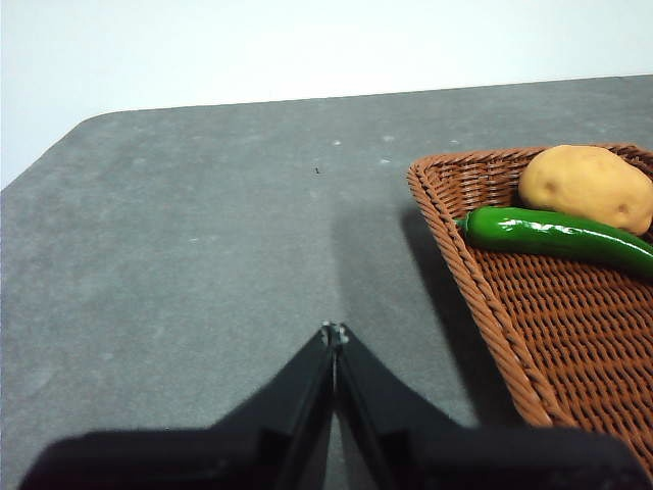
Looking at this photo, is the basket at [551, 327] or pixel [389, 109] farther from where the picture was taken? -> Pixel [389, 109]
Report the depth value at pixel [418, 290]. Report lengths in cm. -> 33.0 cm
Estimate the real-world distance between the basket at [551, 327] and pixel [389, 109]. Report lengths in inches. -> 18.7 in
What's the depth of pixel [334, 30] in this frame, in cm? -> 68.7 cm
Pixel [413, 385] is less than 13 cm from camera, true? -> No
